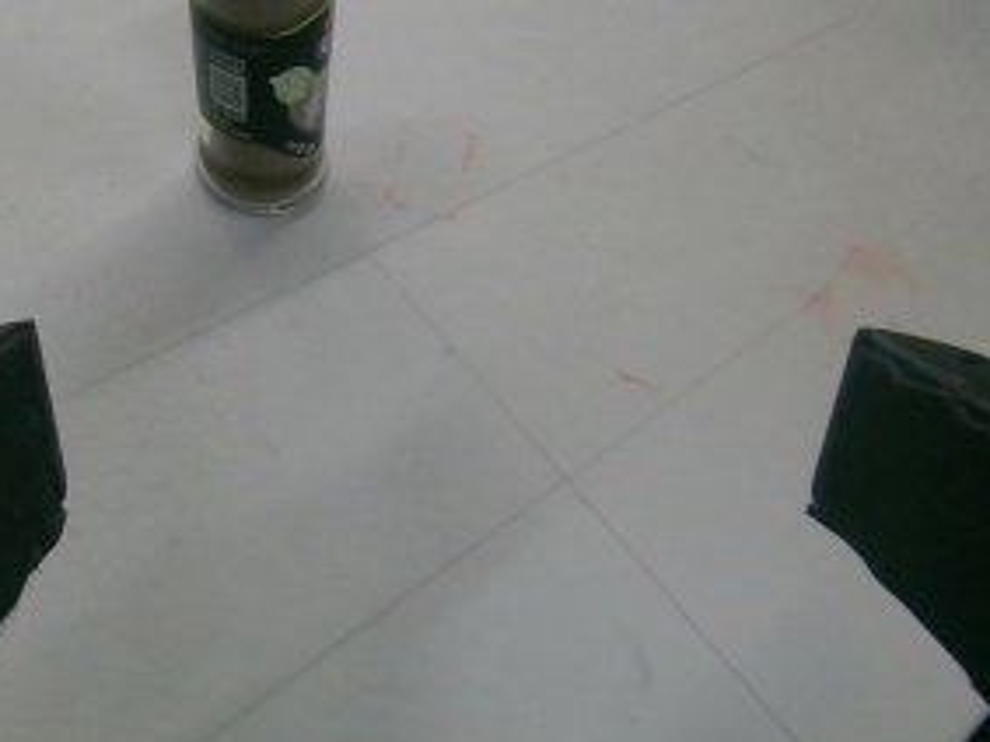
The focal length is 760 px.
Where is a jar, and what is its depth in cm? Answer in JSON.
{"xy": [260, 106], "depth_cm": 20.1}
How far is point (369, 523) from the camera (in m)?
0.19
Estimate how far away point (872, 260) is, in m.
0.26
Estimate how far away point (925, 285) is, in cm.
26.0
